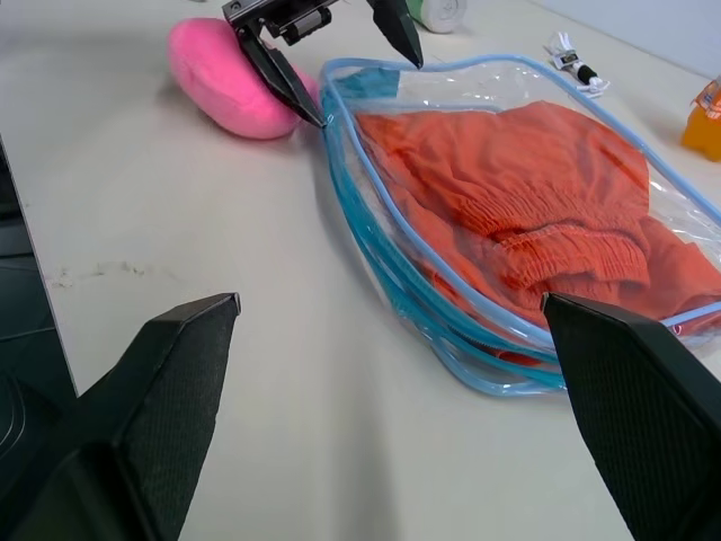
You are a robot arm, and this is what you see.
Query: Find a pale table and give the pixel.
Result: x=281, y=407
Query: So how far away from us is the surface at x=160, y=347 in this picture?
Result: 68 mm.
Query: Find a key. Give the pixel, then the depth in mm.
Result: Not in frame.
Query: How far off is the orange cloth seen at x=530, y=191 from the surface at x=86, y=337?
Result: 226 mm.
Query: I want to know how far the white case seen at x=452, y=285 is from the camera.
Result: No white case in this image.
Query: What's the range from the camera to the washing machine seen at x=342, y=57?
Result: No washing machine in view.
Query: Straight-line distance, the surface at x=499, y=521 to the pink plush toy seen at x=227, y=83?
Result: 261 mm.
